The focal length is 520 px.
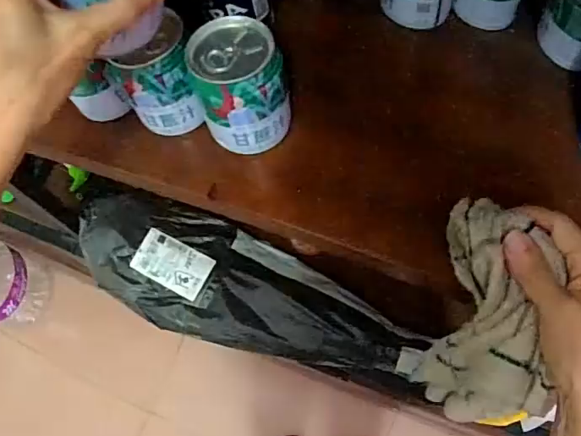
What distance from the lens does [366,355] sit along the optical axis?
77.3 centimetres

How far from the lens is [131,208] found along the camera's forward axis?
34.46 inches

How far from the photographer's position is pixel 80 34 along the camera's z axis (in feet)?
0.737

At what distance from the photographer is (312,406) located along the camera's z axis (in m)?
1.275

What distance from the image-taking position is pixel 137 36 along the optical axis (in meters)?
0.295

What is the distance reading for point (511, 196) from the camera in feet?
1.329

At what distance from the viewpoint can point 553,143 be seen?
1.343 feet

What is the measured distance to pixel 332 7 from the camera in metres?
0.460

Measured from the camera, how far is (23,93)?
211 mm

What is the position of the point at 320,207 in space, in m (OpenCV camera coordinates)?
(0.024, -0.009, 0.415)
